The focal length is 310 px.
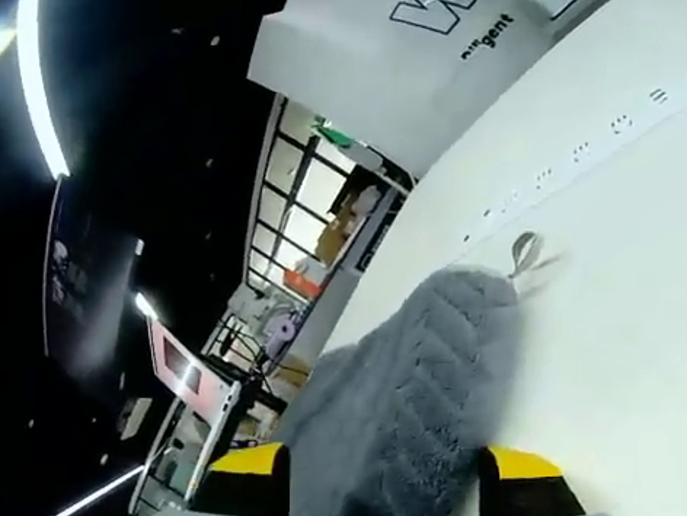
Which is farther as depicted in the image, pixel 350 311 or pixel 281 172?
pixel 281 172

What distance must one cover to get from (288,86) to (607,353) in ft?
9.700

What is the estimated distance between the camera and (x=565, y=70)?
30.7 cm

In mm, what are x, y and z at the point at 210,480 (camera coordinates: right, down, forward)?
(-45, 66, 70)

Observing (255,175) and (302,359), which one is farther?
(255,175)

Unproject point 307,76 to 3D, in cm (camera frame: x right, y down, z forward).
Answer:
(-35.9, -159.4, 233.9)

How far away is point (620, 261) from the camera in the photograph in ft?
0.326

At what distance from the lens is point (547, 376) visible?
0.352ft

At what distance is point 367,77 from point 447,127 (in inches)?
29.51

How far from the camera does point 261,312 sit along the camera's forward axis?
419.6cm

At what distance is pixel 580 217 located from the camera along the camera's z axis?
14.6 cm

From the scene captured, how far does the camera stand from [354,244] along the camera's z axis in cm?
224.3

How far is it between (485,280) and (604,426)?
0.085m

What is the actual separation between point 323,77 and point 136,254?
7.748 feet

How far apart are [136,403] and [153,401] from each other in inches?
27.45

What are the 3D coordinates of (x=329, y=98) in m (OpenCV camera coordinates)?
(-0.160, -1.395, 2.419)

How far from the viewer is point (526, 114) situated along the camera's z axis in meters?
0.365

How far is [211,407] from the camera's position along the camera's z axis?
63.3 centimetres

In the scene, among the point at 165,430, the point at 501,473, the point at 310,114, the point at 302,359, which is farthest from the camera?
the point at 165,430

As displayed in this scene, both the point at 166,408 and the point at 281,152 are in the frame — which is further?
the point at 166,408

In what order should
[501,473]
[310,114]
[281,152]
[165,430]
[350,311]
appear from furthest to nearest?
1. [165,430]
2. [281,152]
3. [310,114]
4. [350,311]
5. [501,473]

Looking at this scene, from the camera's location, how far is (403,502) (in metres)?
0.099

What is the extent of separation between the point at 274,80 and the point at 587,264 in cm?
300.4
